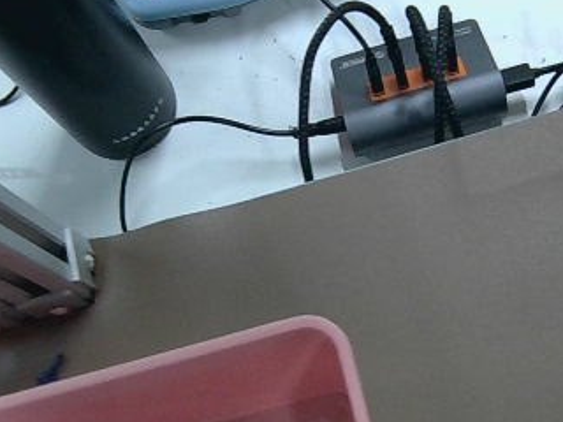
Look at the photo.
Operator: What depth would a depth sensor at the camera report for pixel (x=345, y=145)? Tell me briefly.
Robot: Pixel (x=345, y=145) sits 19.7 inches from the camera.
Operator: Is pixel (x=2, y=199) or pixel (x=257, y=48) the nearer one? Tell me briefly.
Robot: Weighing pixel (x=2, y=199) against pixel (x=257, y=48) for camera distance, the nearer is pixel (x=2, y=199).
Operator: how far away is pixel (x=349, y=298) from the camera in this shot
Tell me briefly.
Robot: Relative to the camera, pixel (x=349, y=298) sits at a depth of 14.4 inches.
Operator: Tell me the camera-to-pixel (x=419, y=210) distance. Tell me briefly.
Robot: Pixel (x=419, y=210) sits 14.7 inches from the camera.
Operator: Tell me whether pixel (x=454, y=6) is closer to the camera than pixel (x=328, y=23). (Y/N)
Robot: N
